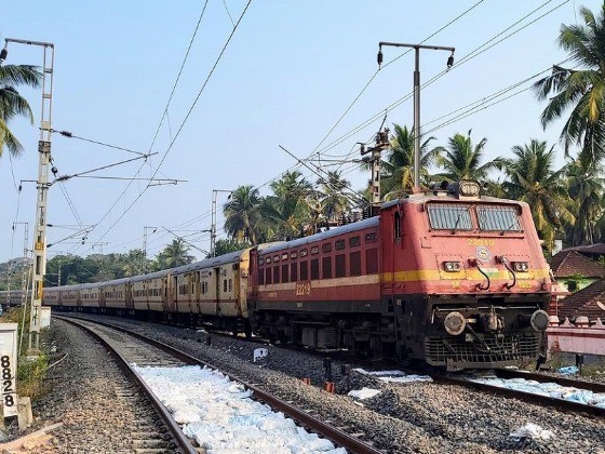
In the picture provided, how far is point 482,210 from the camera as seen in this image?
14156 mm

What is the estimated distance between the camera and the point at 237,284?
26687 mm

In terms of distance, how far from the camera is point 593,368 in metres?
16.2

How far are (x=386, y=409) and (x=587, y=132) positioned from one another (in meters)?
21.8

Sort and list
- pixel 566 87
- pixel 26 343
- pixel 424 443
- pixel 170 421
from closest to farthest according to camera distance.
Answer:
1. pixel 424 443
2. pixel 170 421
3. pixel 26 343
4. pixel 566 87

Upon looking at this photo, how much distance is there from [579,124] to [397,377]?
63.0 feet

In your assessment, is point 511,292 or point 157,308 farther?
point 157,308

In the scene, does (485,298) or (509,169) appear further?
(509,169)

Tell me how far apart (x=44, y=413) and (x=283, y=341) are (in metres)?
12.5

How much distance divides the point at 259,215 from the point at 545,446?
61391 mm

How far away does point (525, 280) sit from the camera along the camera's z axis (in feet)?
44.8

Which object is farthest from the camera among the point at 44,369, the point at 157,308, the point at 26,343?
the point at 157,308

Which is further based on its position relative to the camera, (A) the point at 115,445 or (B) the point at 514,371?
(B) the point at 514,371

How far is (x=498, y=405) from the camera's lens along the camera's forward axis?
33.9 ft

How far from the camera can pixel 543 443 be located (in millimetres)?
7742

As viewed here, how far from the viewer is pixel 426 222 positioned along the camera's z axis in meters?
13.5

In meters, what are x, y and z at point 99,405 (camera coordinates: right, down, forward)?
(-3.04, 2.68, 10.99)

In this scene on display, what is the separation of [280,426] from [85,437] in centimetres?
234

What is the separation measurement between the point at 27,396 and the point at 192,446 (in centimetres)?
641

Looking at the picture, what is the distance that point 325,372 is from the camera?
45.5 feet

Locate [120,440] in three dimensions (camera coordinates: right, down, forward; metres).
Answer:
(-2.13, 2.49, 8.56)

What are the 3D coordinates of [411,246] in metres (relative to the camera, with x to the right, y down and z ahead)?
(1.98, 0.36, 13.33)

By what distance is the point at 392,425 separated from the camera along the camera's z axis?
8969mm
